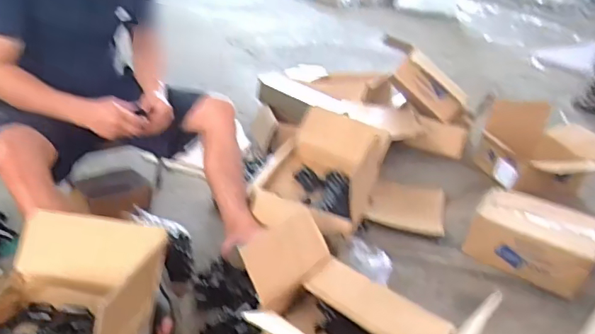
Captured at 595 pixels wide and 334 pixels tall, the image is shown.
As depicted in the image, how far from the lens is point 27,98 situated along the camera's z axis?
1.257m

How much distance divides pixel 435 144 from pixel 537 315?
3.136 feet

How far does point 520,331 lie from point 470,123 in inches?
53.03

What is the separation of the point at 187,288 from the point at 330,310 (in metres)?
0.364

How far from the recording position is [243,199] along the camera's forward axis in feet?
4.550

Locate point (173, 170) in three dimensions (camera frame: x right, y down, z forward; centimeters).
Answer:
(-43.6, 1.2, 174.5)

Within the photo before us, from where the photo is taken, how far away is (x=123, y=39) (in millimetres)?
1578

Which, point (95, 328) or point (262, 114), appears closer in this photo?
point (95, 328)

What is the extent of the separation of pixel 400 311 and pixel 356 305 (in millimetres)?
92

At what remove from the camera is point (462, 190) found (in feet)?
6.729

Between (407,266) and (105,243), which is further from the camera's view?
(407,266)

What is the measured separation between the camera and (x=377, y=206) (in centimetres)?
179.3

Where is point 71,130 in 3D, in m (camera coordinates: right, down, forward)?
(-0.638, -0.102, 1.391)

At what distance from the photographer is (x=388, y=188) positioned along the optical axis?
1.943 m

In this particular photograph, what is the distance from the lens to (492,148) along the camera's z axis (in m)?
2.323

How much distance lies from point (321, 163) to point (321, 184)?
132 mm

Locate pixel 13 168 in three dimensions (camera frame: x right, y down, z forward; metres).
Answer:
(-0.636, 0.002, 1.089)

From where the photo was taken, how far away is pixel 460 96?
224.9cm

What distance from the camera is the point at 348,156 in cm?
166.1

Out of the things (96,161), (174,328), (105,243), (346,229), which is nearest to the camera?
(174,328)

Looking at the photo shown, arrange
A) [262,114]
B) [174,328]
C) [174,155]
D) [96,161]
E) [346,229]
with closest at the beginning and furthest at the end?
[174,328], [346,229], [96,161], [174,155], [262,114]

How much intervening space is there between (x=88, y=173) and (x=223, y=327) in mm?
648

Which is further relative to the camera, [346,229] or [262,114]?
[262,114]
